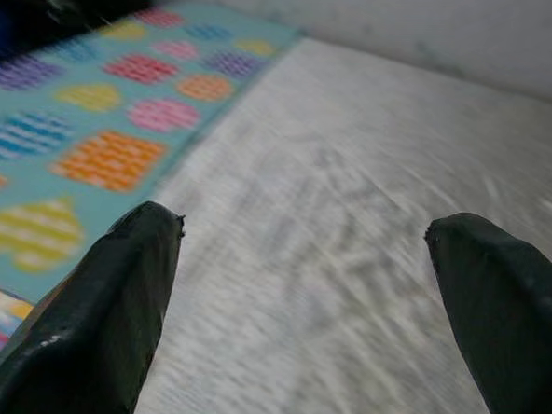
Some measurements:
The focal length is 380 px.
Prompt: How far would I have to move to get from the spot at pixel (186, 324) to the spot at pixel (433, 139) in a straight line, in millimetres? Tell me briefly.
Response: Around 671 mm.

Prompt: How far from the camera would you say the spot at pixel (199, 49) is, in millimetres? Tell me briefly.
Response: It's roughly 976 mm from the lens.

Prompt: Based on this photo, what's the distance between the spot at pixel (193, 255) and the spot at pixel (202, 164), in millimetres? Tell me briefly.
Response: My estimate is 193 mm.

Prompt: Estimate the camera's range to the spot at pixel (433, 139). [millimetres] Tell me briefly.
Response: 830 mm or so.

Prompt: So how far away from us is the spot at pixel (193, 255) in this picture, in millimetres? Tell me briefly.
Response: Looks like 467 mm.

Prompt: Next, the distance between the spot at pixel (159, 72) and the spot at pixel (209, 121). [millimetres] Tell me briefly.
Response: That's roughly 228 mm.

